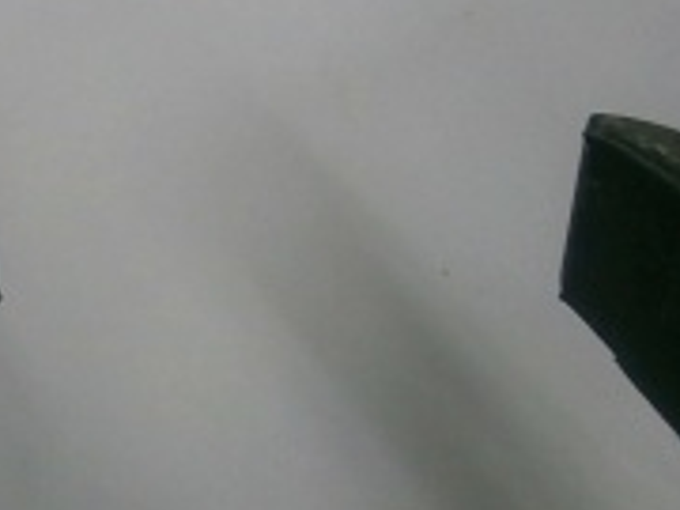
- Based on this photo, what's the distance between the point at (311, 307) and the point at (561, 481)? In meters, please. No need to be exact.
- 0.05 meters.
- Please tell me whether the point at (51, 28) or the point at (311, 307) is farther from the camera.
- The point at (51, 28).
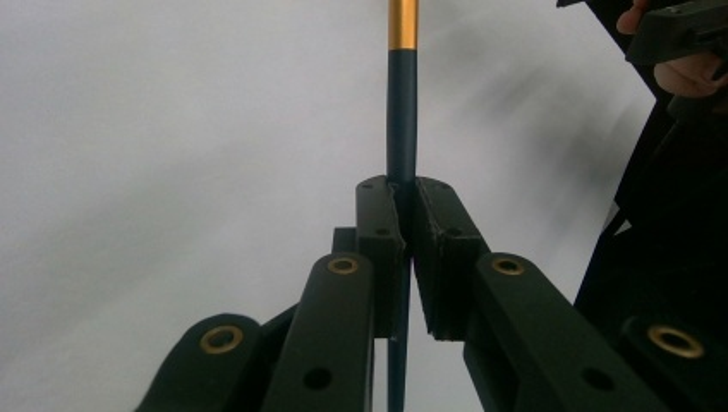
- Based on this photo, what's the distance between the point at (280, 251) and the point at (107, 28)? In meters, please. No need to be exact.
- 0.12 meters.
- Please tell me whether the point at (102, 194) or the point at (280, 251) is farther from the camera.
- The point at (280, 251).
